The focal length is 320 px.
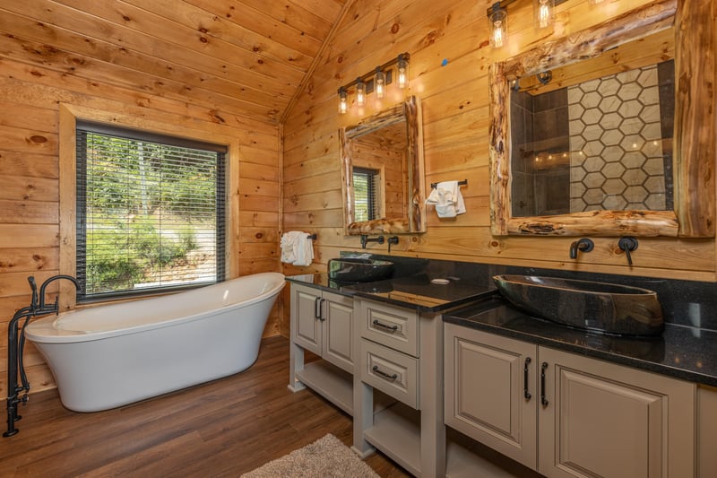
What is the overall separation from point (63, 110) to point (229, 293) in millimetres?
1870

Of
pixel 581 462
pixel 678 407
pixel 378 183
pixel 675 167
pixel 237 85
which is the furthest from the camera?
pixel 237 85

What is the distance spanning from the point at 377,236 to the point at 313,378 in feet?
3.69

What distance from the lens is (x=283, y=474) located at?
58.6 inches

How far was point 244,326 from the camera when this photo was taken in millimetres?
2457

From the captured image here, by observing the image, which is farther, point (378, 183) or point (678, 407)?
point (378, 183)

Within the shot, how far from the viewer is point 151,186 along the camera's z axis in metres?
2.81

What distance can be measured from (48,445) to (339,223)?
7.34 feet

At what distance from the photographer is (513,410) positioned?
112cm

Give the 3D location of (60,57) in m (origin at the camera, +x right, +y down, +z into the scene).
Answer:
(-2.14, -1.30, 2.28)

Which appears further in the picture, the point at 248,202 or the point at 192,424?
the point at 248,202

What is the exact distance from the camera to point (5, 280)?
2.18 meters

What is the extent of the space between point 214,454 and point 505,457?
145cm

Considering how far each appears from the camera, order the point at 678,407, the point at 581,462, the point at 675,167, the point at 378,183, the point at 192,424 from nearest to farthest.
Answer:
the point at 678,407 → the point at 581,462 → the point at 675,167 → the point at 192,424 → the point at 378,183

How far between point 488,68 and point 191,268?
291 centimetres

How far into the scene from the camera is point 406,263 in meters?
2.14

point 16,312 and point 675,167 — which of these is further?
point 16,312

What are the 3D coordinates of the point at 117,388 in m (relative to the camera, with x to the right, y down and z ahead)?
(-1.52, 0.95, 2.01)

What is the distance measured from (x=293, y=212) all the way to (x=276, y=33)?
1598mm

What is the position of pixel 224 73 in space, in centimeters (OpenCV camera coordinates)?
(-117, -145, 277)

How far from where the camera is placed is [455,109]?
1.89m

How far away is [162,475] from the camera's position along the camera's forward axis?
151 centimetres

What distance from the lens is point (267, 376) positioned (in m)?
2.51
